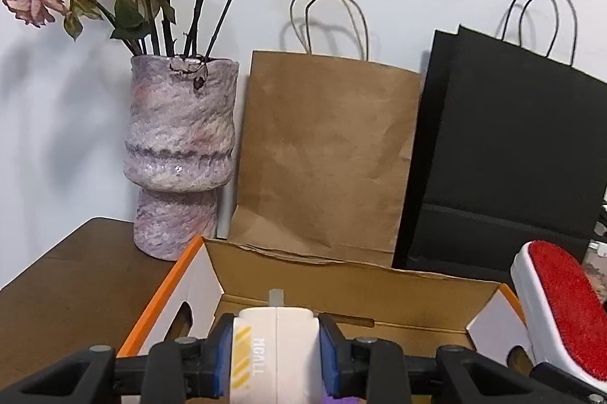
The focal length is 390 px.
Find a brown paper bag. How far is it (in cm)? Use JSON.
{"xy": [327, 135], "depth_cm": 43.7}
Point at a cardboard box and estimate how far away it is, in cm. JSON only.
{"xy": [421, 311], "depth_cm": 39.1}
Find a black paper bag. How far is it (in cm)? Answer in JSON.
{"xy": [511, 161], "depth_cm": 37.6}
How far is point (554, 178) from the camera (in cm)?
37.2
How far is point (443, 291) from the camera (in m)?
0.380
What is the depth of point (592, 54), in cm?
39.8
